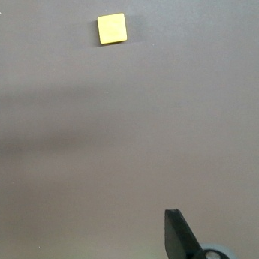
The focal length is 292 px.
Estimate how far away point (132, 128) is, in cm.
62.8
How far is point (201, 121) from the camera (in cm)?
61.9
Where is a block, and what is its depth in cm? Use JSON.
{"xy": [112, 28], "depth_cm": 54.7}
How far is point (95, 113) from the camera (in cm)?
62.4
